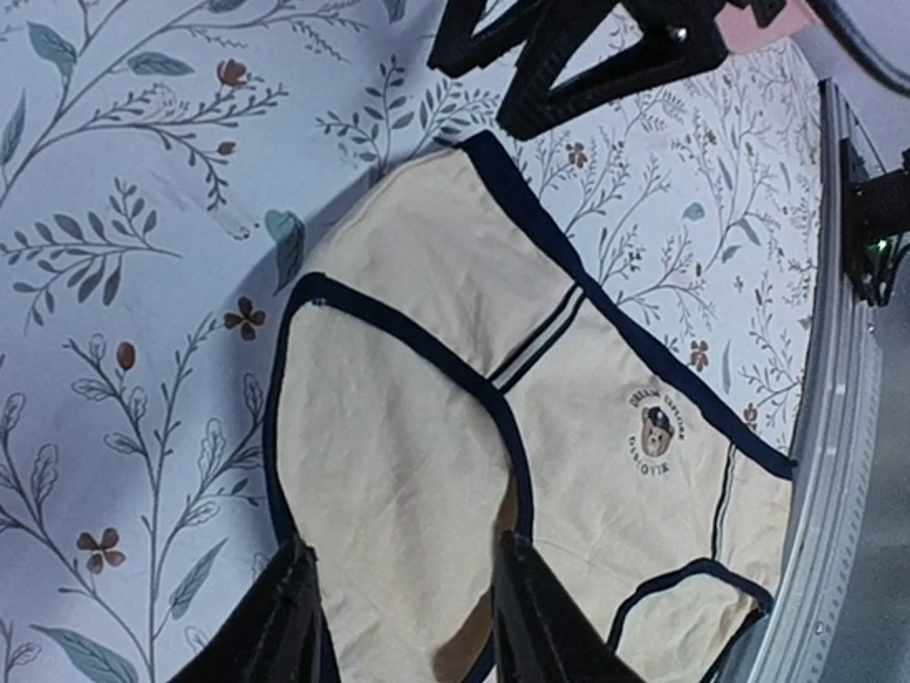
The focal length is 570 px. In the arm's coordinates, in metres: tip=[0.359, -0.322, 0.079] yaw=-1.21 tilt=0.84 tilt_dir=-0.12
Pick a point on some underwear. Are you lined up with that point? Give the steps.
Underwear: at (464, 393)
Going straight down, the gripper lands at: (292, 509)
Gap right in the image ≈ 0.062 m
Gap up in the image ≈ 0.039 m
Image right, in the arm's axes = (cos(yaw), sin(yaw)) = (cos(-1.21), sin(-1.21)) = (0.353, -0.936)
Image up, in the arm's axes = (-sin(yaw), cos(yaw)) = (0.936, 0.353)
Move = gap right × image right + gap up × image up = 0.062 × (0.353, -0.936) + 0.039 × (0.936, 0.353) = (0.058, -0.044) m
New position = tip + move = (0.359, -0.322) + (0.058, -0.044) = (0.417, -0.366) m
Distance to move = √(0.058² + (-0.044)²) = 0.073 m
Lined up (within 0.02 m)? 0.073 ≥ 0.02, so no
